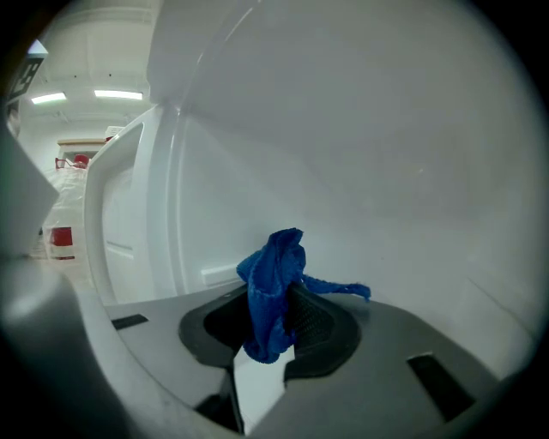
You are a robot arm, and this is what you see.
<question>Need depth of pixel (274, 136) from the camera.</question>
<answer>13.9cm</answer>
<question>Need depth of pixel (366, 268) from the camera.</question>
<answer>12.5cm</answer>
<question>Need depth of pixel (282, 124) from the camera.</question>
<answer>13.4cm</answer>
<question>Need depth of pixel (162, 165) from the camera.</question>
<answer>8.1cm</answer>
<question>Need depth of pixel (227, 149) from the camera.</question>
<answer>11.1cm</answer>
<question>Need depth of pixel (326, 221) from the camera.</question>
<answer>15.7cm</answer>
